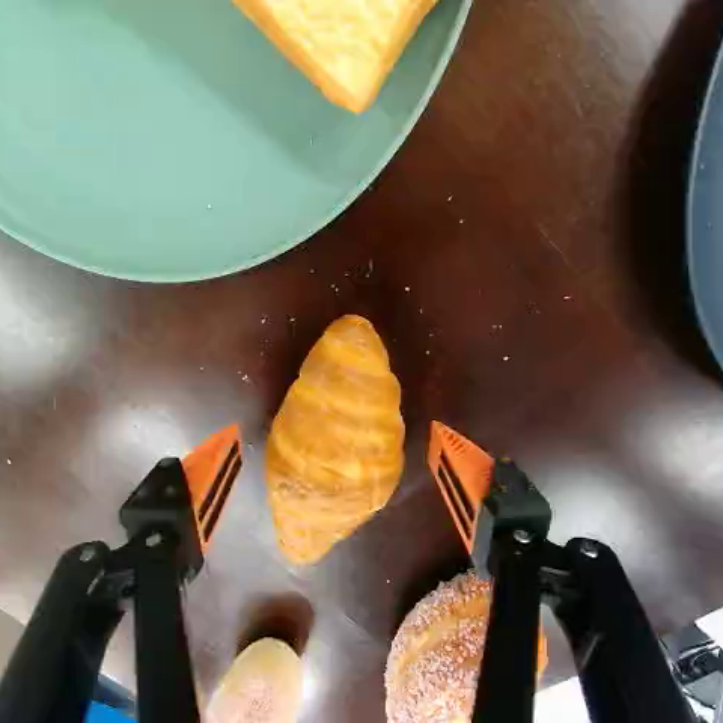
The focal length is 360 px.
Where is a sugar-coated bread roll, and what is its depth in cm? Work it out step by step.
Pixel: (258, 692)
Edge pixels: (222, 680), (302, 680)
Span in pixels = 302 - 222 = 80 px
Real span: about 5.6 cm
Distance from the camera = focal length * real span / span in pixels = 360 * 5.6 / 80 = 25.2 cm
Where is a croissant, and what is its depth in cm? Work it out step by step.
Pixel: (336, 458)
Edge pixels: (268, 439), (402, 439)
Span in pixels = 402 - 268 = 134 px
Real span: about 6.4 cm
Distance from the camera = focal length * real span / span in pixels = 360 * 6.4 / 134 = 17.2 cm
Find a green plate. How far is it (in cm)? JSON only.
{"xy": [142, 139], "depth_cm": 15.1}
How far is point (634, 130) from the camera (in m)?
0.140
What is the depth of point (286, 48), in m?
0.120
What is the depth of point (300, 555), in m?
0.200
